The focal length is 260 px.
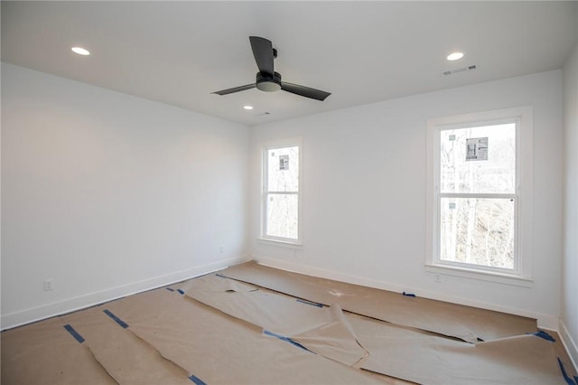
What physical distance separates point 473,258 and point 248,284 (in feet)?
10.3

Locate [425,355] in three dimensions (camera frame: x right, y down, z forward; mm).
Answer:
(1221, 1454, 2359)

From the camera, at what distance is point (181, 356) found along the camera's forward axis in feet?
7.67

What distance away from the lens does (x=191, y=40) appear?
7.70ft

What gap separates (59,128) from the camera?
3125 millimetres

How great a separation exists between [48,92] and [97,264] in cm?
213

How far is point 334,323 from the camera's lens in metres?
2.86

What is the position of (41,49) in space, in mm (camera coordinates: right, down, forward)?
(-2322, -1346, 2486)

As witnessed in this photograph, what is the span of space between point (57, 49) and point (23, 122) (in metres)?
0.99

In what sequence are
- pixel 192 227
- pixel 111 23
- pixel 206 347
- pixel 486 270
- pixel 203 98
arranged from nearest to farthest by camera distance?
1. pixel 111 23
2. pixel 206 347
3. pixel 486 270
4. pixel 203 98
5. pixel 192 227

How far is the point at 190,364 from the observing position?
7.34 feet

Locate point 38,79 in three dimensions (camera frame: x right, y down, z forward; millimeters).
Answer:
(-2799, -1256, 2953)

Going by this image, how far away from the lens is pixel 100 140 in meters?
3.46

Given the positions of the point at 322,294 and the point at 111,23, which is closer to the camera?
the point at 111,23

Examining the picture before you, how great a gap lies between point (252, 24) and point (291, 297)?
3.22 metres

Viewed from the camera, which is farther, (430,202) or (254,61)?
(430,202)

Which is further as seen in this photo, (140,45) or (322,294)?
(322,294)

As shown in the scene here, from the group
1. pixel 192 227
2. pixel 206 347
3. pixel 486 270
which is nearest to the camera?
pixel 206 347

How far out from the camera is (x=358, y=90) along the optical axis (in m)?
3.53

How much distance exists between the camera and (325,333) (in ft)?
8.88

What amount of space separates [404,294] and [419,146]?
2.06 meters

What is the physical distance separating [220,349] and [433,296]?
277cm

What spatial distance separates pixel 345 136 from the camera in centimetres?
432
